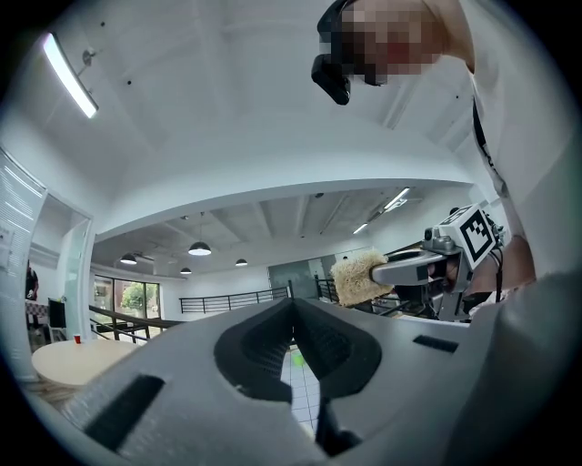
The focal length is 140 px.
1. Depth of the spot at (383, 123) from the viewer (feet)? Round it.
6 feet
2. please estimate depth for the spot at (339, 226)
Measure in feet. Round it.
22 feet
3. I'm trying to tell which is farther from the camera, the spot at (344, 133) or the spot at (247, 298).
the spot at (247, 298)
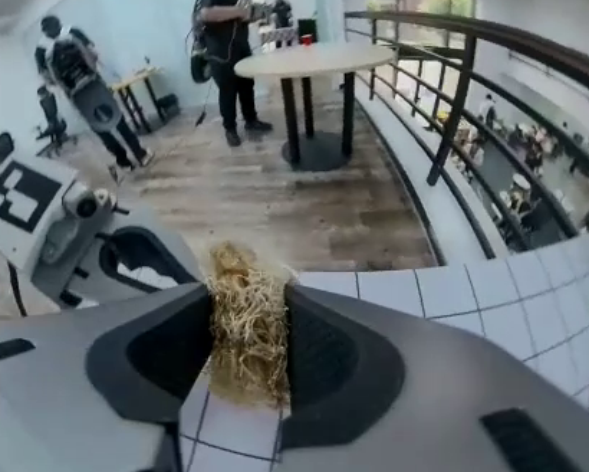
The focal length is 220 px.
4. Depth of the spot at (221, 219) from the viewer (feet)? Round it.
4 feet
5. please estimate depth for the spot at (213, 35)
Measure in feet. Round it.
3 feet
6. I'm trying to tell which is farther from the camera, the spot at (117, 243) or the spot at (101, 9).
the spot at (101, 9)
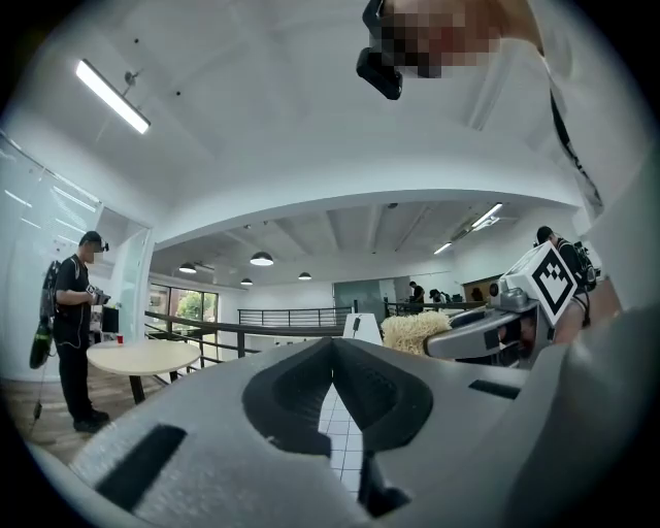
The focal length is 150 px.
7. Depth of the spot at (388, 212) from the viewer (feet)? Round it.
14 feet
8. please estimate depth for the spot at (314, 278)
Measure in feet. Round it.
23 feet
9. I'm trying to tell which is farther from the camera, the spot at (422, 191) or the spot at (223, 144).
the spot at (223, 144)
